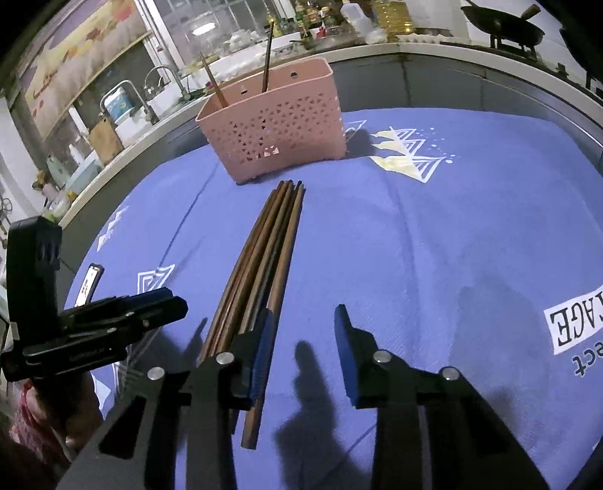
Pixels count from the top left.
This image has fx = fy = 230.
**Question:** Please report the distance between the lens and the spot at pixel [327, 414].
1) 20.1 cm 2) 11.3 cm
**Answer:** 2

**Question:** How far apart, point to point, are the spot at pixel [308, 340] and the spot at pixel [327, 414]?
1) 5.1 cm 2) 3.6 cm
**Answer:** 1

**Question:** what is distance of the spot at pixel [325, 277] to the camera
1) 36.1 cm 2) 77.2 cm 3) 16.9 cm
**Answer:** 3

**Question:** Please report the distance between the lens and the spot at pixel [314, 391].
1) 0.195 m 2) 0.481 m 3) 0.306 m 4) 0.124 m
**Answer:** 4

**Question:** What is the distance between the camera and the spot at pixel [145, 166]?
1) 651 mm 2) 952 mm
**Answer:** 1

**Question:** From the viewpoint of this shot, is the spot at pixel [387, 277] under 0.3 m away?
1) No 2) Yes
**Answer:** 2

